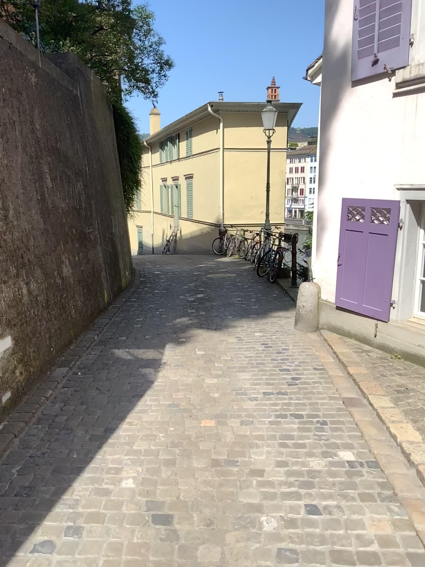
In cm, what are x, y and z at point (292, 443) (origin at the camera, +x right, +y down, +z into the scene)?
(48, 98, 288)

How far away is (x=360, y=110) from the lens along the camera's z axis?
466cm

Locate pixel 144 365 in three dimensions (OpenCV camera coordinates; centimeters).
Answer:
(-64, 77, 436)

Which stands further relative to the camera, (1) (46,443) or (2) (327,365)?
(2) (327,365)

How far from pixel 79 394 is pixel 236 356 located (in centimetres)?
160

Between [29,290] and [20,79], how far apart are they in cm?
204

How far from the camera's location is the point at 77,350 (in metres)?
4.76

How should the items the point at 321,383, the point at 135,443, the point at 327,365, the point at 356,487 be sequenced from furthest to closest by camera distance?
the point at 327,365
the point at 321,383
the point at 135,443
the point at 356,487

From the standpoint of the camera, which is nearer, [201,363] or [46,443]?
[46,443]

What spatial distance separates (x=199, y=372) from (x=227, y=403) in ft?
2.42

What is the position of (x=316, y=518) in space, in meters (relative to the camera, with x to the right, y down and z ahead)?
(0.48, 1.09, 2.17)

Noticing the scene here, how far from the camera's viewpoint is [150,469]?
2.58 metres

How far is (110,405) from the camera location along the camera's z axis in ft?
11.4

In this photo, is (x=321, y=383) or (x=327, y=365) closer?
(x=321, y=383)

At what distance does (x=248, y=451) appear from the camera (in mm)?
2775

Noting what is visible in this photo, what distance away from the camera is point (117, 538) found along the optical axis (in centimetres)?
202

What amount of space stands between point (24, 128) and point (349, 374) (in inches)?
143

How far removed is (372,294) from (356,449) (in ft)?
7.02

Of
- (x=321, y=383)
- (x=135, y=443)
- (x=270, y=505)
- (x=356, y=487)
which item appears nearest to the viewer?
(x=270, y=505)

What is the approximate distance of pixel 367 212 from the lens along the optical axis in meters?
4.59

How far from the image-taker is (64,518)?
2154 mm

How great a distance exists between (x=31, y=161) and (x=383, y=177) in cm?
325

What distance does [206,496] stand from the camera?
234 cm
